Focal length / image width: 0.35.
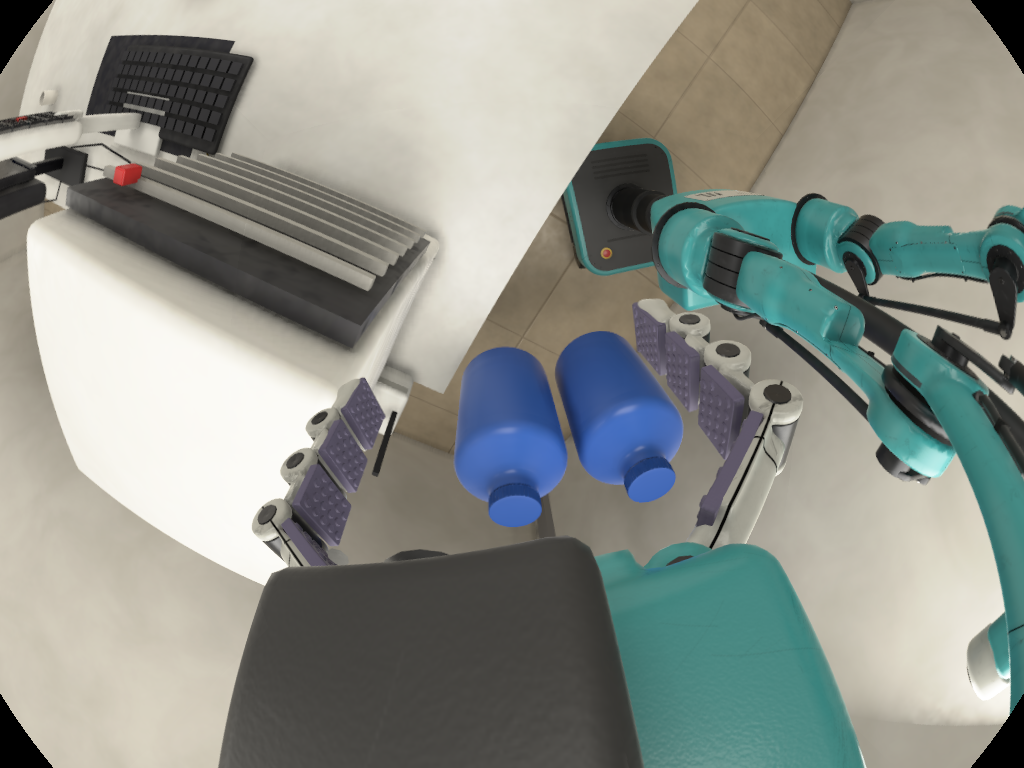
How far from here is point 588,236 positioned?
4.392 feet

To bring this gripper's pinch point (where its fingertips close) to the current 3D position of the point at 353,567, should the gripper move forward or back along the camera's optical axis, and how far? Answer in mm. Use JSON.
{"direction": "back", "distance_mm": 124}

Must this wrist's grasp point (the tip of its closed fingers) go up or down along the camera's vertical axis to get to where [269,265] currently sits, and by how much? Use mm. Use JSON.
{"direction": "up", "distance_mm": 108}

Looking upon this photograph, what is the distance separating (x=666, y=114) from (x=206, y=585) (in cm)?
274.5

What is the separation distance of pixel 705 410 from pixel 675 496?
137.7 centimetres

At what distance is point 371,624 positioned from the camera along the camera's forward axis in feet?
0.067

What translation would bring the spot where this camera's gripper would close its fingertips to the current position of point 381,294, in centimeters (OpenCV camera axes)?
(-13.6, -8.8, 21.6)

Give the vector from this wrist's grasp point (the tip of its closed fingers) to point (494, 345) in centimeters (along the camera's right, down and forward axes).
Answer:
(-8.5, -18.8, 169.1)

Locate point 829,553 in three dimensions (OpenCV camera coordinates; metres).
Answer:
(0.861, 0.460, 0.629)

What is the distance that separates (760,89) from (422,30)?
1.746 meters

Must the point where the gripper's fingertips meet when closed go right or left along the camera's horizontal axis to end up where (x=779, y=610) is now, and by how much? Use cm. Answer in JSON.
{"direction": "right", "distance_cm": 3.6}

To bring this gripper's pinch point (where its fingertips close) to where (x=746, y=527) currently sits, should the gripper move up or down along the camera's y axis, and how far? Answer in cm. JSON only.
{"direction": "down", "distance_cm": 3.8}

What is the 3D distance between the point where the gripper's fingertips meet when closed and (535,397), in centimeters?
68.6

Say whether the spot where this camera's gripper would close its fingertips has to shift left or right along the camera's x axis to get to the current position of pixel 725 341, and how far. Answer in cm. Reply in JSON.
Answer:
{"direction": "right", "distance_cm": 7.1}

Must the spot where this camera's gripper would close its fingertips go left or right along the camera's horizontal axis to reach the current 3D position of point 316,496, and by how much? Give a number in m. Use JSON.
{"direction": "left", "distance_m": 0.055}

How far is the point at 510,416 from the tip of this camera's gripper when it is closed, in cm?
60.0

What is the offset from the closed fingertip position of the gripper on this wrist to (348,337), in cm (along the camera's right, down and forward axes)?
(-14.2, -3.3, 15.1)

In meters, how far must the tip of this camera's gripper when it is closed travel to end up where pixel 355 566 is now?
0.126

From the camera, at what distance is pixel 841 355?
23.4cm

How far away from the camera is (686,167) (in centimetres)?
137.7
